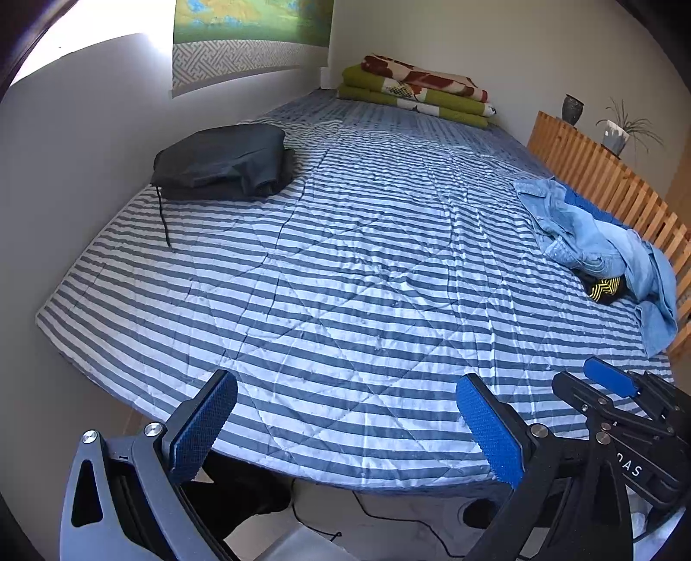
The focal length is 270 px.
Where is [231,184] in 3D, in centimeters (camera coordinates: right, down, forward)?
(-20.1, -19.2, 40.8)

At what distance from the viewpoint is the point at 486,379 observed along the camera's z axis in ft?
0.857

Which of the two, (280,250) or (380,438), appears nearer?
(380,438)

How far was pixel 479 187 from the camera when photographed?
0.558 meters

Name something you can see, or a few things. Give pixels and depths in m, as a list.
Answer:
- blue-and-white striped quilt (367, 281): 0.338 m

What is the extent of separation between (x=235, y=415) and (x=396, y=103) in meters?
1.496

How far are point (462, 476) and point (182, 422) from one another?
233mm

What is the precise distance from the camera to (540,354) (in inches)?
11.12

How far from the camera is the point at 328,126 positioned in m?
0.755

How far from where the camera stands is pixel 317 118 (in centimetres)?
86.9

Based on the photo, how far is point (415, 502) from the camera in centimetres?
50.6

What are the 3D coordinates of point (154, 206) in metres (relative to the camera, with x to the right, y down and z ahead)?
(-0.399, -0.181, 0.429)

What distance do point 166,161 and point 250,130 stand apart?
8.09 inches

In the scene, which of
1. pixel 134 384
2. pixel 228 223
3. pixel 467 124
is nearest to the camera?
pixel 134 384

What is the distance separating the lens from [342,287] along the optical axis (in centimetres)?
32.8

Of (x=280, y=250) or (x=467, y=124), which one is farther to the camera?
(x=467, y=124)

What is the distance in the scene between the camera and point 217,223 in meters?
0.396

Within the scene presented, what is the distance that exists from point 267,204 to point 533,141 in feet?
4.918
